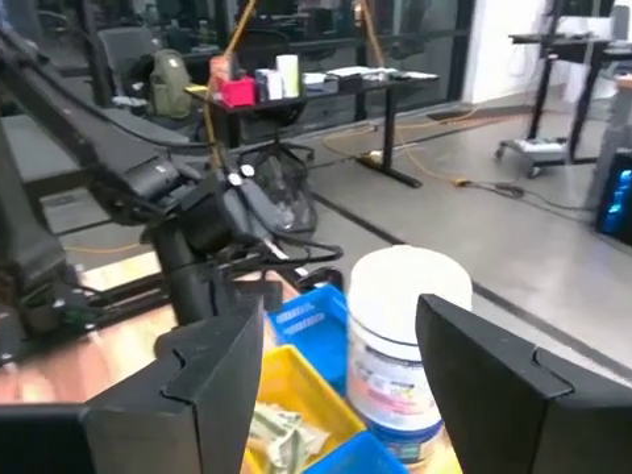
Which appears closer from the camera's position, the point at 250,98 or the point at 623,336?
the point at 623,336

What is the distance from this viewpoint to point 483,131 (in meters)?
4.363

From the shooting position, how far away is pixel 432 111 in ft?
16.169

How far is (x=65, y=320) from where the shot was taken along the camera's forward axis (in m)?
0.603

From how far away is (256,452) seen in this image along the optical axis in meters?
0.452

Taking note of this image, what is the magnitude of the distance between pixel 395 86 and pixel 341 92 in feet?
1.456

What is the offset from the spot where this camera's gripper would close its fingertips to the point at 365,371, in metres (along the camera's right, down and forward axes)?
(0.037, 0.106, 0.282)

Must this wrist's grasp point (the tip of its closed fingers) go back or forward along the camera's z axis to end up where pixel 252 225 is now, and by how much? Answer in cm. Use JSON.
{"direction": "forward", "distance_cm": 27.2}

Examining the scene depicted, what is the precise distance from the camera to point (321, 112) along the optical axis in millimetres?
4083

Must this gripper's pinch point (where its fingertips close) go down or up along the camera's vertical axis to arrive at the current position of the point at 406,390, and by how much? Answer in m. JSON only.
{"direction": "down", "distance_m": 0.117}

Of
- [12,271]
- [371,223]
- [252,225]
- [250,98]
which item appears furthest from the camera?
[371,223]

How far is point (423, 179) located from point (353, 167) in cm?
58.7

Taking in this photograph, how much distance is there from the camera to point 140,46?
2.997m

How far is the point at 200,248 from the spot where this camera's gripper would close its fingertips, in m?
0.309

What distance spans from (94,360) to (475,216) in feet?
8.506

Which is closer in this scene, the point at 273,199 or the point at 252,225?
the point at 252,225

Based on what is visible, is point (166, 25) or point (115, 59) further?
point (166, 25)

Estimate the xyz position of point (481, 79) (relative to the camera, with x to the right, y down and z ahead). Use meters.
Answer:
(1.847, -1.763, 4.782)

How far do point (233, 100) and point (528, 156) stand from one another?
7.786ft

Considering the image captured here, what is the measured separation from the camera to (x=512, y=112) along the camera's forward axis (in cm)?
484.6

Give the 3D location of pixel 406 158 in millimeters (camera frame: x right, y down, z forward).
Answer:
(779, -679, 3704)

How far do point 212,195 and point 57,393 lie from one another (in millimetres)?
369

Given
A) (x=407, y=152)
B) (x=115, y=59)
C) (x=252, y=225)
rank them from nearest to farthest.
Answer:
(x=252, y=225) → (x=115, y=59) → (x=407, y=152)

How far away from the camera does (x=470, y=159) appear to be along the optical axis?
143.27 inches

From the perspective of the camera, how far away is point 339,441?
0.462 metres

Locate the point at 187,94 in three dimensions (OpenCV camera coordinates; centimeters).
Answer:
(-83.0, -92.3, 271.7)

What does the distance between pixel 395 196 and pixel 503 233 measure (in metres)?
0.783
